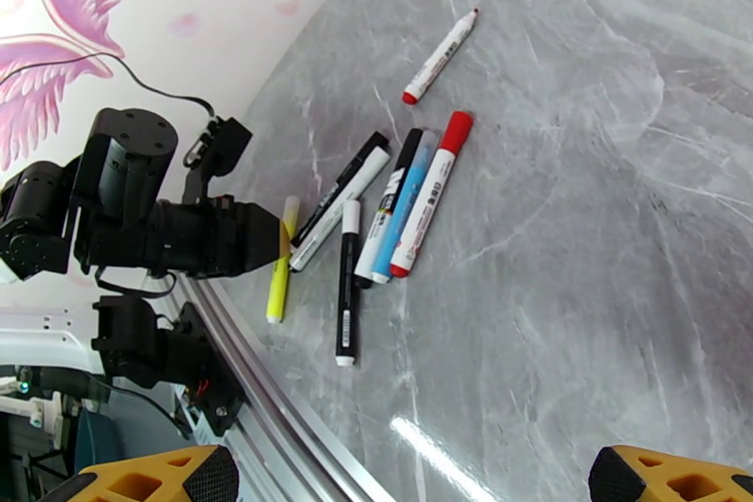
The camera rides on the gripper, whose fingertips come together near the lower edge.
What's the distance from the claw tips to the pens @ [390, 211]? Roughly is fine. 27 cm
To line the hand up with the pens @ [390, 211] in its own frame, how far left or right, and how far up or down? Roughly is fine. left by 2 cm; down by 3 cm
